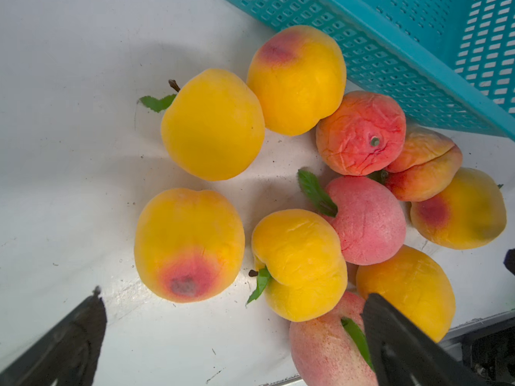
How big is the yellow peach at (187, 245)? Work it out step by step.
True size ≈ 7.0 cm
Endpoints: (134, 242), (244, 250)
Size in the image = sqrt((244 - 134)^2 + (250 - 242)^2) = 110 px
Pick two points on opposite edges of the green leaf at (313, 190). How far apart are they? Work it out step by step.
True size ≈ 5.0 cm
Endpoints: (299, 170), (332, 216)
Size in the image = sqrt((332 - 299)^2 + (216 - 170)^2) = 57 px
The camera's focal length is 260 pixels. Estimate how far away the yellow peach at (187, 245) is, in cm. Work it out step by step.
Distance from the camera = focal length * true size / size in the image = 260 * 7.0 / 110 = 16.5 cm
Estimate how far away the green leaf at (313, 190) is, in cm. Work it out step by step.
Distance from the camera = focal length * true size / size in the image = 260 * 5.0 / 57 = 22.8 cm
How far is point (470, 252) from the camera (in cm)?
33.3
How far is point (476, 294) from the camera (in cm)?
33.5
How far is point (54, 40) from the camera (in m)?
0.194
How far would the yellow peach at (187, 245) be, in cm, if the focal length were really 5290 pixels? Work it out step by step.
Distance from the camera = focal length * true size / size in the image = 5290 * 7.0 / 110 = 336.6 cm
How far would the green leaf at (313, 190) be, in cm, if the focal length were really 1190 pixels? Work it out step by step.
Distance from the camera = focal length * true size / size in the image = 1190 * 5.0 / 57 = 104.4 cm
